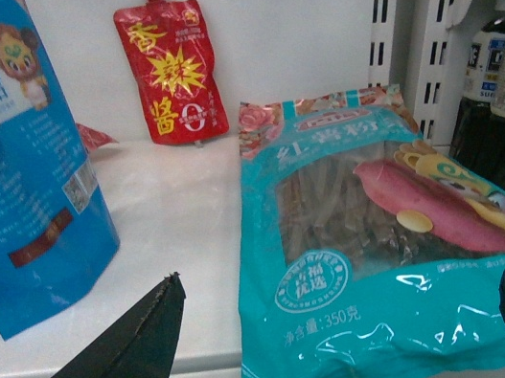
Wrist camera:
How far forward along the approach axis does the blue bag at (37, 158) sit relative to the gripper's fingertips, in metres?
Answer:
0.122
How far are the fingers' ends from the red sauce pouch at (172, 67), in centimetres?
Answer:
39.5
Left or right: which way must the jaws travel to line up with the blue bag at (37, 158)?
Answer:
left
